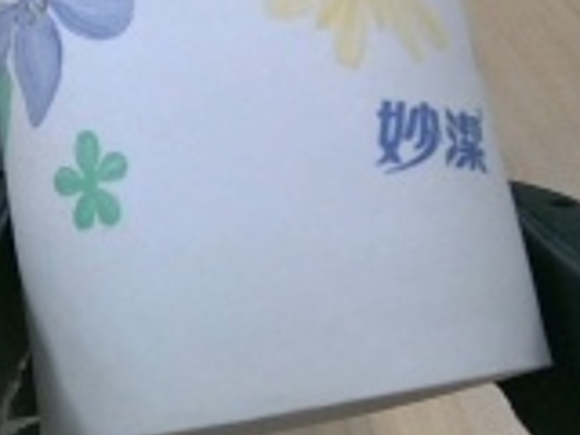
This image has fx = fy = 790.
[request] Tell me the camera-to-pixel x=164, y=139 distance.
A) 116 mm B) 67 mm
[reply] B) 67 mm
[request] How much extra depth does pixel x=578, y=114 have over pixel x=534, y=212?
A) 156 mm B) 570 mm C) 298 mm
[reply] A) 156 mm
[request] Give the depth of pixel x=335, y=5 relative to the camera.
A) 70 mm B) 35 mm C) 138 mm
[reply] A) 70 mm
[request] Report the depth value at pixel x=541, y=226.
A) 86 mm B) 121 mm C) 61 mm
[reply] A) 86 mm
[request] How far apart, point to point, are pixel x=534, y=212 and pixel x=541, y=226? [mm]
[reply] 3 mm
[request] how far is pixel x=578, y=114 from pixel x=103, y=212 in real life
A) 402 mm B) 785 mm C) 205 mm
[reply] C) 205 mm
